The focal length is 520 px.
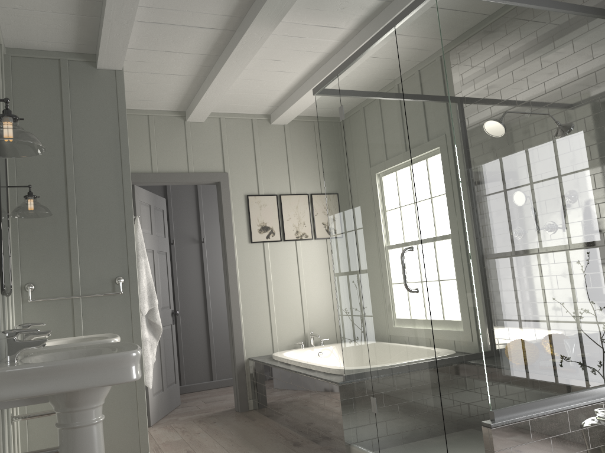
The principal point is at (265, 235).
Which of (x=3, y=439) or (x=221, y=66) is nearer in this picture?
(x=3, y=439)

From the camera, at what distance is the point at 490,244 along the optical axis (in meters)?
2.25

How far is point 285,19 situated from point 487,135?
1643mm

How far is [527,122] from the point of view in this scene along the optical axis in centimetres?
243

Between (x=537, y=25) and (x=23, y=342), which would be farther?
(x=537, y=25)

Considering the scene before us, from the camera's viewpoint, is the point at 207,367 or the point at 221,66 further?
the point at 207,367

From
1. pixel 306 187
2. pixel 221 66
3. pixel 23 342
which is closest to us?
pixel 23 342

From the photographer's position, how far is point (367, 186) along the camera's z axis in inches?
114

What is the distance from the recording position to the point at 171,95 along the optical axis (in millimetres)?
4439

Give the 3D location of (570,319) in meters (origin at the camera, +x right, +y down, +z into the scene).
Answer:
(1.38, 0.38, 2.36)

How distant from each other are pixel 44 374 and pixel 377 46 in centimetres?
222

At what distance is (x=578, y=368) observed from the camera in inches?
92.3

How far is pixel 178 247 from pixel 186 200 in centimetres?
57

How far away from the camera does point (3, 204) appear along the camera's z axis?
8.98ft

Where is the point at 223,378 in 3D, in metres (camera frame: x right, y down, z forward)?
(-0.49, 1.66, 5.99)

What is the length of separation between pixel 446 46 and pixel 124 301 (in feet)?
8.02

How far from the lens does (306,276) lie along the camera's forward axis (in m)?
5.09

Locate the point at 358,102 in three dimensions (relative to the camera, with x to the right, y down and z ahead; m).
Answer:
(0.53, -0.75, 2.95)

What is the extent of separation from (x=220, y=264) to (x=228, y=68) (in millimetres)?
2852

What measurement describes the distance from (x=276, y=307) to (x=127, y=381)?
311 cm

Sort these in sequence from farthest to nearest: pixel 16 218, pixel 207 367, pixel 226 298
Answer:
1. pixel 207 367
2. pixel 226 298
3. pixel 16 218

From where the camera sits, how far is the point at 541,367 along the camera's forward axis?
89.2 inches

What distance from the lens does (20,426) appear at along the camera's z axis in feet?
10.3
